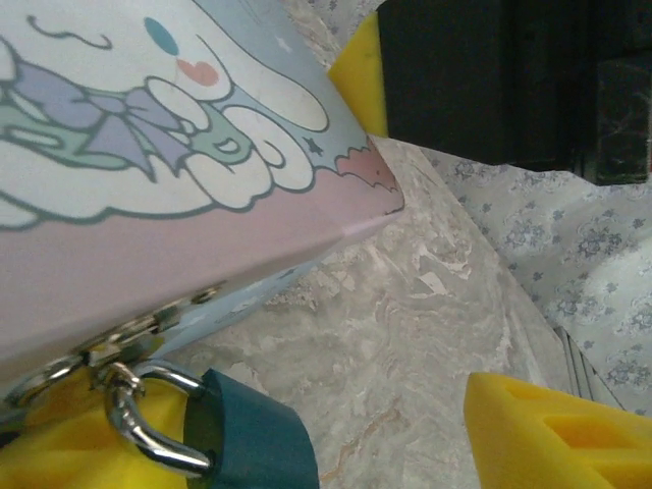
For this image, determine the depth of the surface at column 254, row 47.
Roughly 8.9 centimetres from the viewpoint.
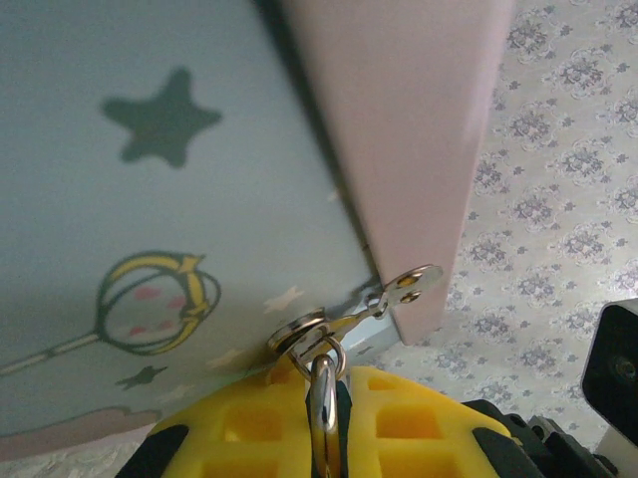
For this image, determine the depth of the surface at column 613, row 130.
Roughly 51.9 centimetres from the viewpoint.
